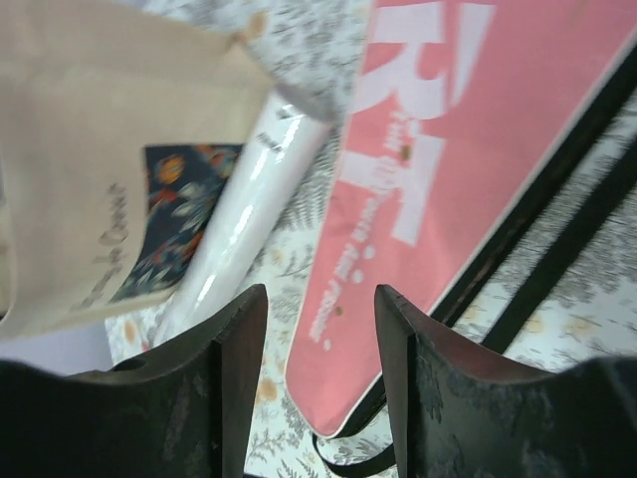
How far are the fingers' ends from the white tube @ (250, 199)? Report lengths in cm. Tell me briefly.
Looks like 25.1 centimetres.
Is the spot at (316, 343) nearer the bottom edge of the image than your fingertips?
Yes.
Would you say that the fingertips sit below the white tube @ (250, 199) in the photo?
Yes.
